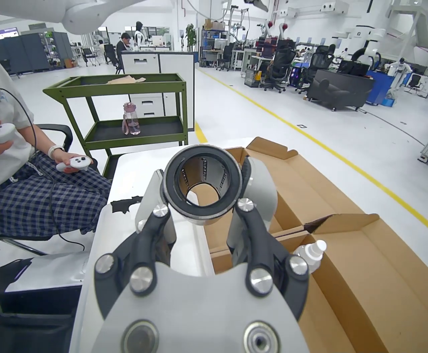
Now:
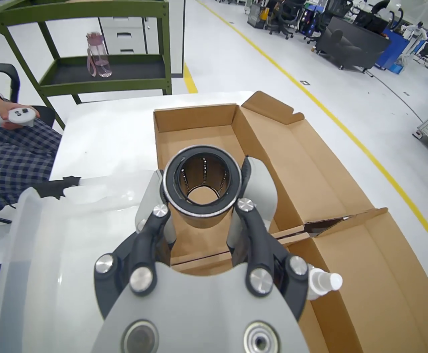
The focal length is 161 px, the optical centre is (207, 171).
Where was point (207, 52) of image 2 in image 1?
[213, 110]
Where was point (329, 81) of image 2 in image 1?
[324, 122]
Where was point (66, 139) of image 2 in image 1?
[115, 179]
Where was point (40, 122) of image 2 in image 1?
[90, 168]
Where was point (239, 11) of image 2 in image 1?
[237, 76]
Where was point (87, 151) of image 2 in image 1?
[132, 187]
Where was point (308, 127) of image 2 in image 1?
[302, 160]
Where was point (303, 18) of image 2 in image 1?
[292, 74]
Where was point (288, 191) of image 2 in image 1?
[288, 203]
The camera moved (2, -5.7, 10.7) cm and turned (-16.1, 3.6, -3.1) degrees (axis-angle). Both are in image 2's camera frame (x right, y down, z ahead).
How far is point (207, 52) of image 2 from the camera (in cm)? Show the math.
Same point in image 1: (213, 110)
Lens distortion: too large to triangulate
Depth by eye ≈ 226.8 cm
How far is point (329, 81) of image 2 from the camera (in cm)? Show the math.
Same point in image 1: (324, 122)
Lens distortion: too large to triangulate
Depth by eye ≈ 227.5 cm
